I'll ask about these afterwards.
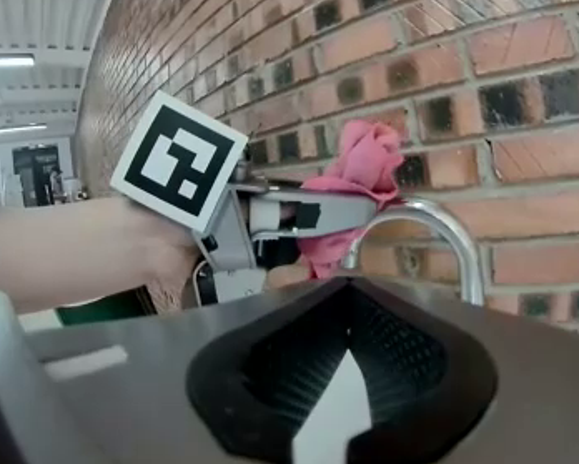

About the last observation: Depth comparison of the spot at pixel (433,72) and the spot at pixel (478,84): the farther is the spot at pixel (433,72).
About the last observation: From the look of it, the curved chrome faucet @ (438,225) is 0.198 meters from the camera.
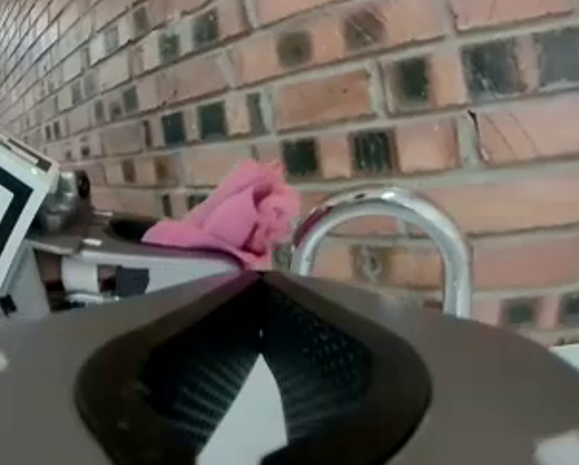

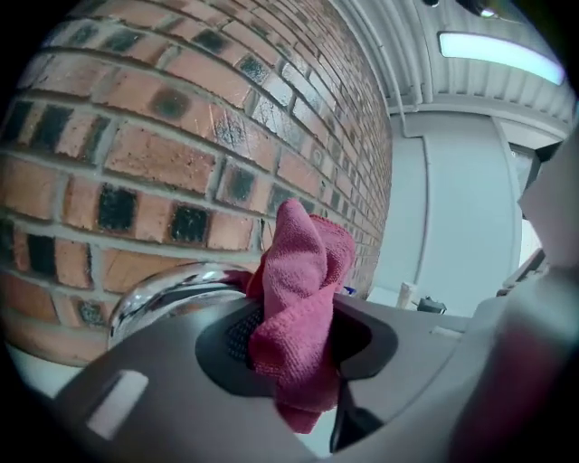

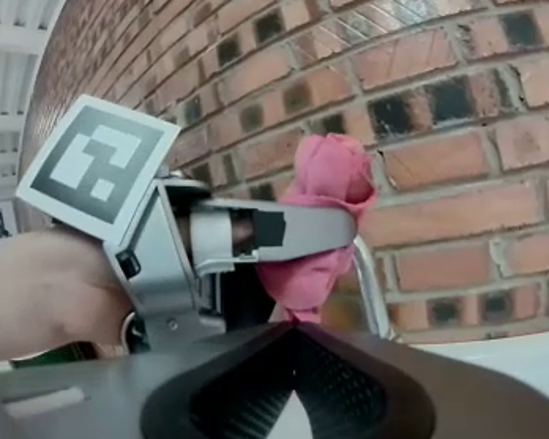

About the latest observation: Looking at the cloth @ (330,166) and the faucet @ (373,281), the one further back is the faucet.
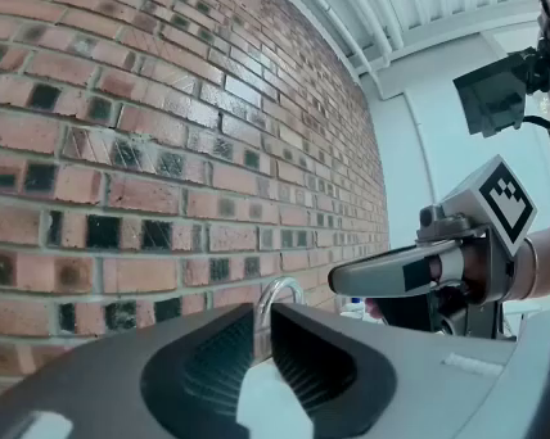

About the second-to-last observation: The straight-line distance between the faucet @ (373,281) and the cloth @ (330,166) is 0.126 meters.
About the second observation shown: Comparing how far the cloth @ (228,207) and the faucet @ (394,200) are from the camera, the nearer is the cloth.
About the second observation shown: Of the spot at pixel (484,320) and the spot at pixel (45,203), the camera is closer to the spot at pixel (45,203).
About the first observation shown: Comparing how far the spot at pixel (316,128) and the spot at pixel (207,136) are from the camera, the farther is the spot at pixel (316,128).
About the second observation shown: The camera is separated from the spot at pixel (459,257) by 0.205 meters.
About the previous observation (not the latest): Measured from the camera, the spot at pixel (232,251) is 0.123 meters away.
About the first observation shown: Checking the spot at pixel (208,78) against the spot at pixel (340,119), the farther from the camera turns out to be the spot at pixel (208,78).
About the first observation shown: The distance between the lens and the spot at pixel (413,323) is 0.072 meters.
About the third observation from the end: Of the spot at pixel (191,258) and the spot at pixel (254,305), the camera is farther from the spot at pixel (191,258).
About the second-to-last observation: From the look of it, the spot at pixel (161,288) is 0.096 meters from the camera.
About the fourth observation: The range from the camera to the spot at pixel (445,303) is 0.242 meters.
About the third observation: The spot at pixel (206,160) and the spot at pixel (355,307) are 0.191 meters apart.
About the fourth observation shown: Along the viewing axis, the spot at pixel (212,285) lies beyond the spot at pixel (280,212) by 0.029 meters.
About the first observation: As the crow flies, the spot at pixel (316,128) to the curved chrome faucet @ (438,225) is 0.229 meters.
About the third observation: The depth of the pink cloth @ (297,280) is 0.084 meters.
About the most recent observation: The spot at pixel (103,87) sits 0.202 meters from the camera.
